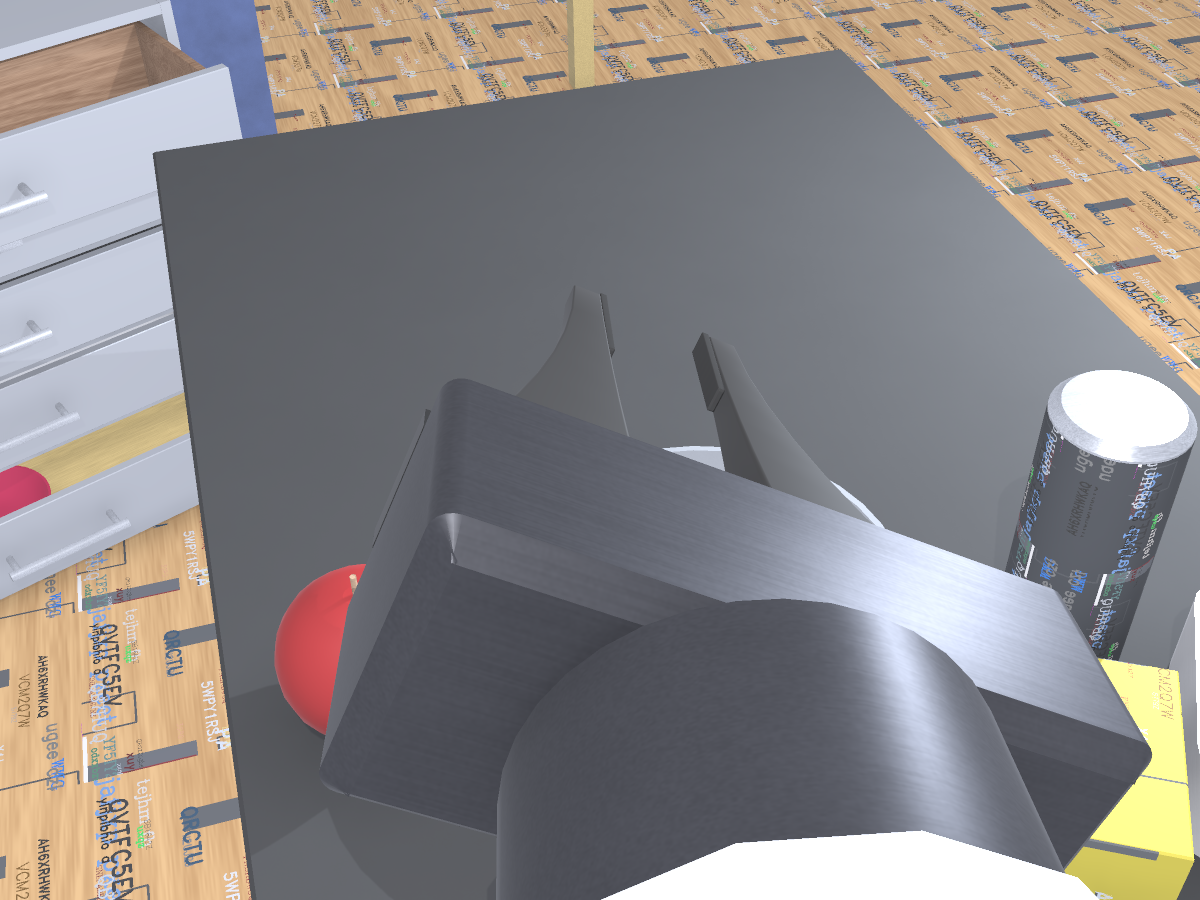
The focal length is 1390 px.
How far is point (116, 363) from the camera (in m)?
1.588
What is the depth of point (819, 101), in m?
0.991
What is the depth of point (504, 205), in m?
0.886
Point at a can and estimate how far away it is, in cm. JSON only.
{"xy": [1102, 497], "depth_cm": 50.7}
